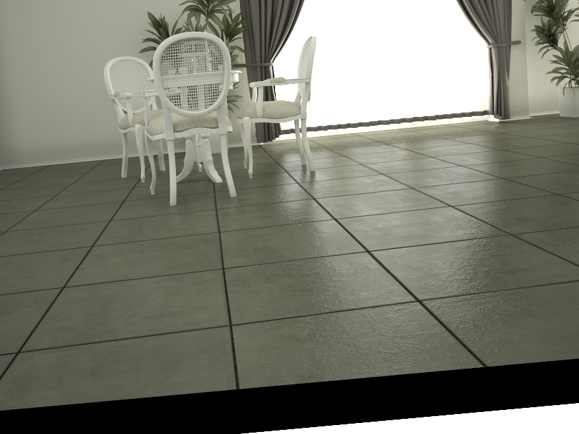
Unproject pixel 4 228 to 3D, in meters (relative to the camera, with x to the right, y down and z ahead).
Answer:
(-1.68, 0.07, 3.56)

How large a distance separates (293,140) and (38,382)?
5.91 m

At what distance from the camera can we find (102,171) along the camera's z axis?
5.85 m

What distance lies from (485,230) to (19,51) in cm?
585

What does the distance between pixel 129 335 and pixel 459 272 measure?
113 centimetres

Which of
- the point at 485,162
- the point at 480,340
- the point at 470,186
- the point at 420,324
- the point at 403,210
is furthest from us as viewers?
the point at 485,162

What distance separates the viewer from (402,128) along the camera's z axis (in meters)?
7.63

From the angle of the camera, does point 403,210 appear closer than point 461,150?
Yes

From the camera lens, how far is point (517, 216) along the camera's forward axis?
287 centimetres

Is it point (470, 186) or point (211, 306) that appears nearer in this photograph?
point (211, 306)

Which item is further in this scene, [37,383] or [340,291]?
[340,291]

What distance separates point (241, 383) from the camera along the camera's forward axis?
59.6 inches

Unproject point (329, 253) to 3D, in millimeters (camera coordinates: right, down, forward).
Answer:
(161, 146, 2522)

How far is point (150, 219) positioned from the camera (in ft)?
11.3

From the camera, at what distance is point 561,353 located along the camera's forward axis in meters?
1.54

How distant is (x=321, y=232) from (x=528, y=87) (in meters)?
6.06

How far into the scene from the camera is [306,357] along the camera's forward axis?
1.62m

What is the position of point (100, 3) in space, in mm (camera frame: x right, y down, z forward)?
(-2152, -2414, 6606)

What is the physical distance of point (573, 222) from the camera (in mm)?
2686

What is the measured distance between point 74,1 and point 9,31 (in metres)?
0.79

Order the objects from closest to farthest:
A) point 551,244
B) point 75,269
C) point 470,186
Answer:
1. point 551,244
2. point 75,269
3. point 470,186

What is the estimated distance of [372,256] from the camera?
2.44 meters

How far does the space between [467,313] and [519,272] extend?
421 millimetres
